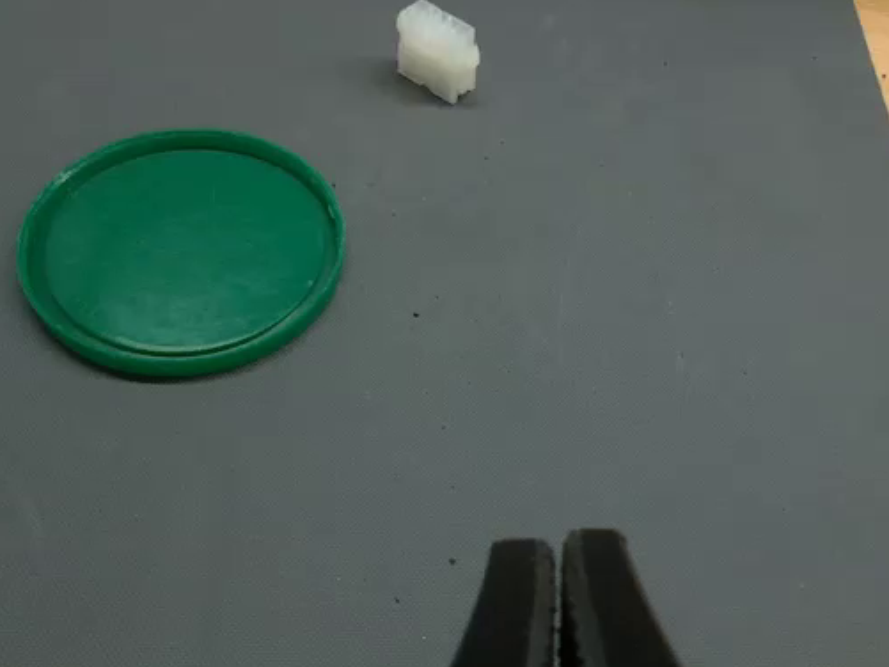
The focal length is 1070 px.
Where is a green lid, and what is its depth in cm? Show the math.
Location: (183, 254)
Edges: (16, 254), (343, 254)
Size in pixels = 343 − 16 = 327 px
True size ≈ 8.5 cm
Depth = focal length × true size / size in pixels = 1070 × 8.5 / 327 = 27.8 cm
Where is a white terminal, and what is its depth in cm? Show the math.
Location: (437, 50)
Edges: (395, 28), (476, 73)
Size in pixels = √((476 − 395)² + (73 − 28)²) = 93 px
True size ≈ 3.0 cm
Depth = focal length × true size / size in pixels = 1070 × 3.0 / 93 = 34.5 cm
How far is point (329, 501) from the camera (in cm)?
26.1
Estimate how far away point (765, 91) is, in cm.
37.5
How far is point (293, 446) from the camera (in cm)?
27.0
